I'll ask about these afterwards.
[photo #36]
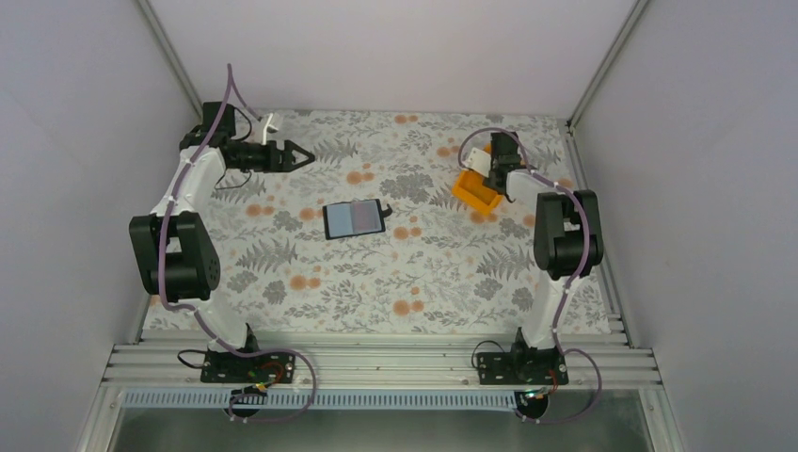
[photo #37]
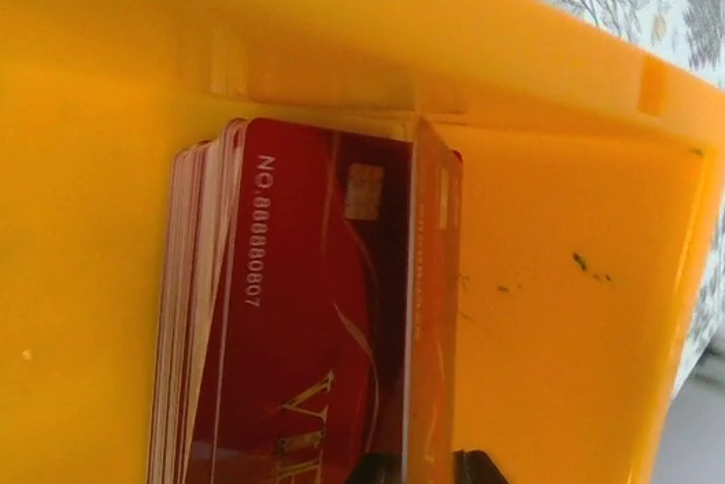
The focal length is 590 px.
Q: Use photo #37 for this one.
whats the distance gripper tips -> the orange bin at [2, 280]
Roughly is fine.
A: The gap is 8 centimetres.
